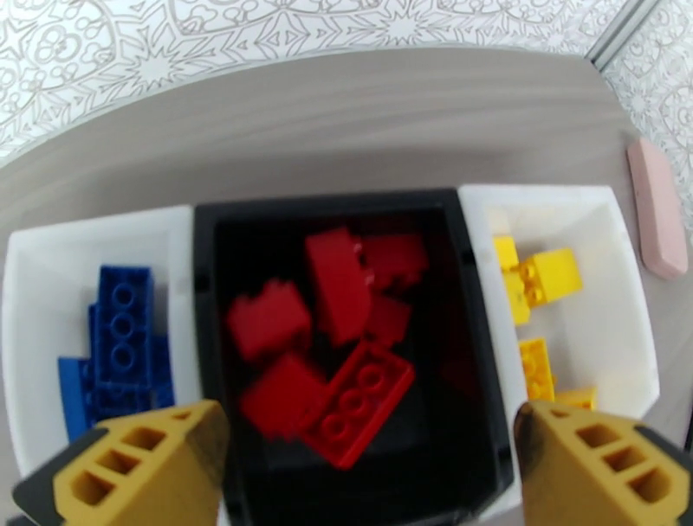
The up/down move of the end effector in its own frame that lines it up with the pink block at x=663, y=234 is 2.0 cm down.
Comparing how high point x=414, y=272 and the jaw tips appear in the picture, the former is higher.
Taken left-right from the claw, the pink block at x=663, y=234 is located 29.7 cm right.
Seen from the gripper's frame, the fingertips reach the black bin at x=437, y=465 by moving 4.1 cm right, 11.3 cm down and 4.6 cm forward.
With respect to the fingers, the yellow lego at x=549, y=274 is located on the right.
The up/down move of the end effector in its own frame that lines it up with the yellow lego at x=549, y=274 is 2.5 cm down.
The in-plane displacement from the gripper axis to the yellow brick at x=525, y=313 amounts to 9.6 cm right and 4.1 cm down.
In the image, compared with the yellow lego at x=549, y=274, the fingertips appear lower.
